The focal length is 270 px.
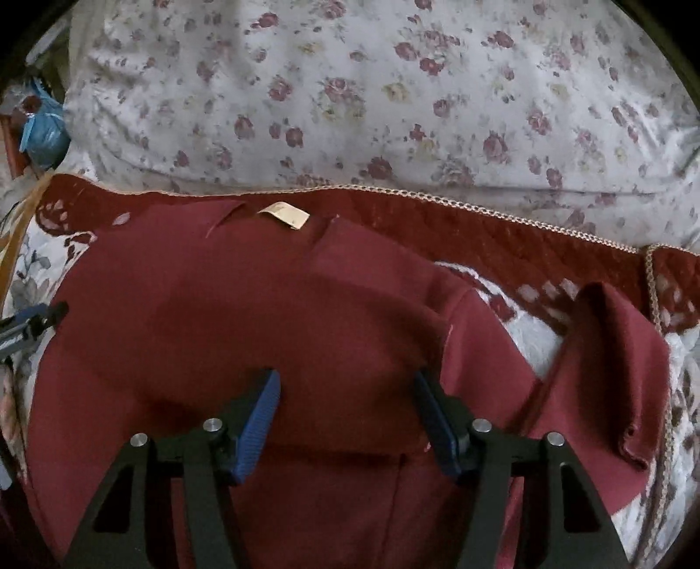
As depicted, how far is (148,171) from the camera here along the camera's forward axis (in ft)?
0.97

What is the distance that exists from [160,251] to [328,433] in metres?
0.19

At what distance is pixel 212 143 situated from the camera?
0.25 meters

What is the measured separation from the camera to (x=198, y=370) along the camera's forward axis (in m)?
0.13

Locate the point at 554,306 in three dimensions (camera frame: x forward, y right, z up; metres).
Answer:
(0.161, 0.161, -0.004)

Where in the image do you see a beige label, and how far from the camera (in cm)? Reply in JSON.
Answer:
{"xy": [284, 216], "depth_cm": 20.5}

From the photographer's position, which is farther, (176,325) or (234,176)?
(234,176)

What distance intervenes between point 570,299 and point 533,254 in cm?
5.6

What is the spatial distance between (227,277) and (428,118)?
0.712 ft

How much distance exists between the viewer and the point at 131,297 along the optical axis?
0.513 ft

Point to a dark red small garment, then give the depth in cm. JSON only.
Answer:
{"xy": [244, 315], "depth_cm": 14.7}

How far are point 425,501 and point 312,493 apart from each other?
0.05 m

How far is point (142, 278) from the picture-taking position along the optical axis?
0.543 feet

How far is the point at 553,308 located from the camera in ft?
0.53

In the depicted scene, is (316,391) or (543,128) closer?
(316,391)

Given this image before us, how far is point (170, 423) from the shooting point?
0.11 meters

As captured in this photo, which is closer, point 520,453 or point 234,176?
point 520,453

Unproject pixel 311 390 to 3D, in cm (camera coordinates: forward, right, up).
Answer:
(12.1, -1.6, -4.2)

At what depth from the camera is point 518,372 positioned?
119 mm
